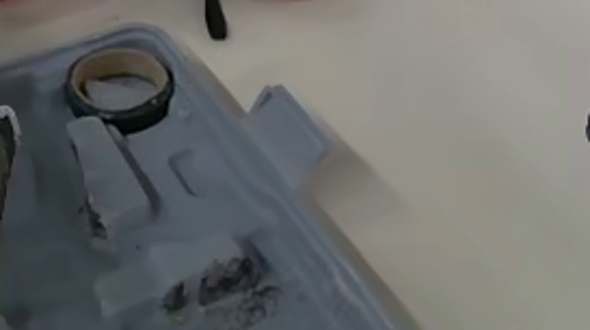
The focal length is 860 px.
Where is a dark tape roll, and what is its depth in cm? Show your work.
Location: (100, 65)
Edges: (71, 68), (167, 107)
Apparent size = sqrt((167 - 71)**2 + (107 - 68)**2) = 104 px
Actual size ~ 4.4 cm
Distance = focal length * actual size / apparent size = 860 * 4.4 / 104 = 36.4 cm
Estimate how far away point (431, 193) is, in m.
0.32
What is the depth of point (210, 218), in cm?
29.6
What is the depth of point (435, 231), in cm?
30.6
